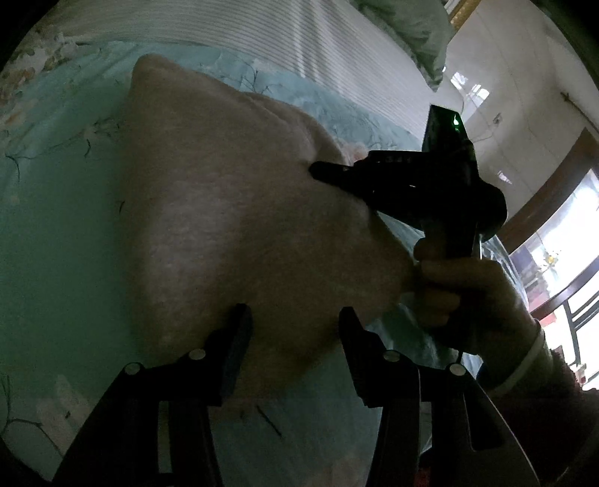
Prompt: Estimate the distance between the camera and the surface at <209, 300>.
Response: Its depth is about 11.6 centimeters.

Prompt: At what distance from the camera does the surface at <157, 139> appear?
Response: It's roughly 13.4 centimeters from the lens.

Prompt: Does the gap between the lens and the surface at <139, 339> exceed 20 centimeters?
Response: no

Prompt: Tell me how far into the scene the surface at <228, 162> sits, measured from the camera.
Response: 14.9 centimeters, roughly.

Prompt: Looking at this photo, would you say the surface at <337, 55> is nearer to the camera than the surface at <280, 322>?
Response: no

